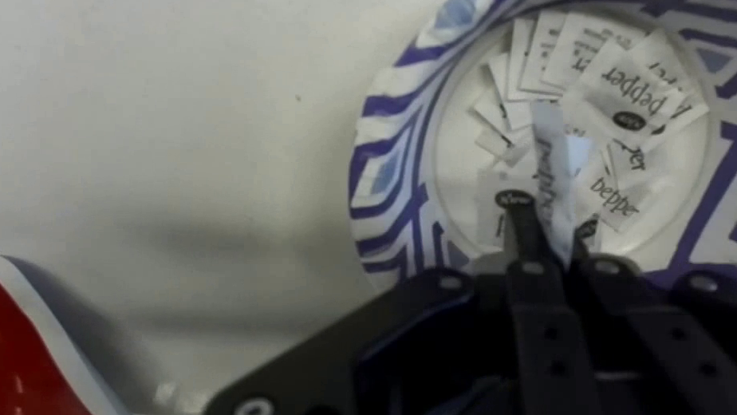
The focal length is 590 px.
what depth is the loose white paper sachets at (634, 90) at
Answer: About 17.5 centimeters
what depth is the round white paper bowl at (391, 168) at
Answer: About 15.4 centimeters
what depth is the spot at (404, 250) at
Answer: About 16.9 centimeters
what depth is the spot at (110, 120) at
Answer: About 19.2 centimeters
what depth is the spot at (258, 403) at
Answer: About 9.0 centimeters
